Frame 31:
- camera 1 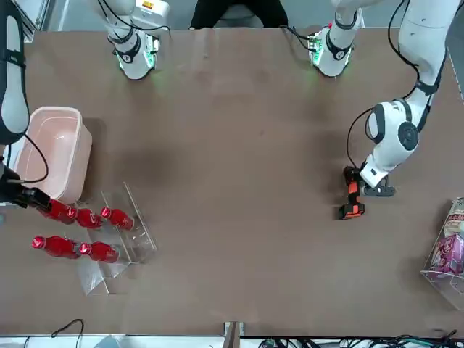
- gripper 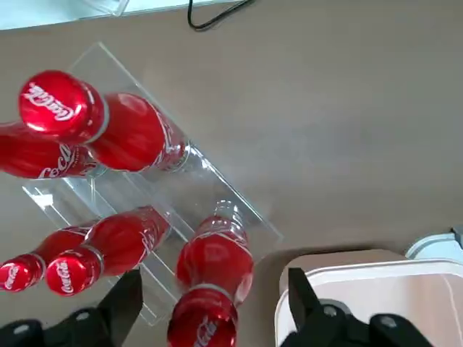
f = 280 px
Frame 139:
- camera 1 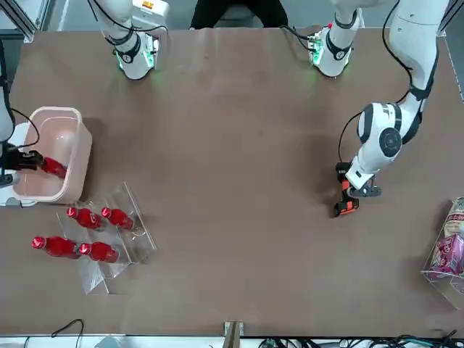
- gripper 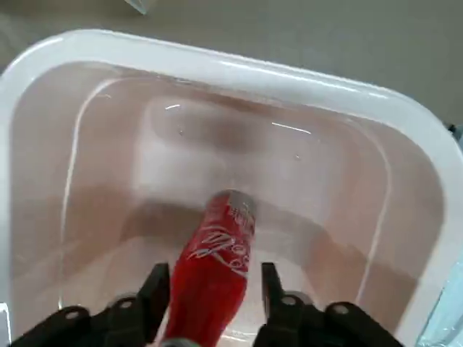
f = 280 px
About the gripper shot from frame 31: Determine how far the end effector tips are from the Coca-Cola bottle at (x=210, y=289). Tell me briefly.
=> Approximately 0.036 meters.
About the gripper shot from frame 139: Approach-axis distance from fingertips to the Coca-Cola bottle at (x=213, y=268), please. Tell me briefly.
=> 0.009 meters or so.
